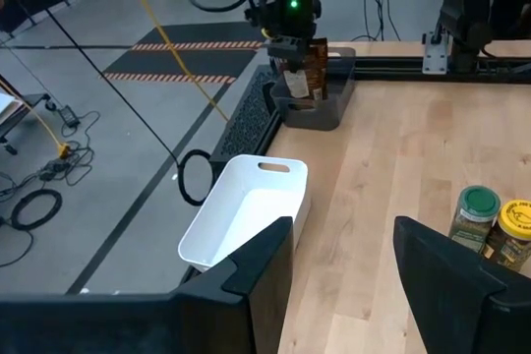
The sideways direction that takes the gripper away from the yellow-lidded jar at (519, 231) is left.
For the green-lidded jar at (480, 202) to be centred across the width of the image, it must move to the left.
